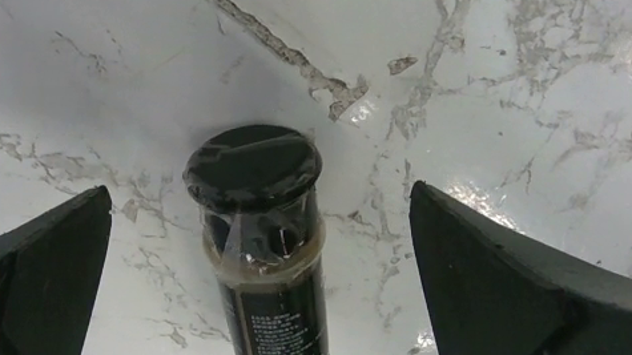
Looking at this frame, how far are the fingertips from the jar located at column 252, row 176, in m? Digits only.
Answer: 0.008
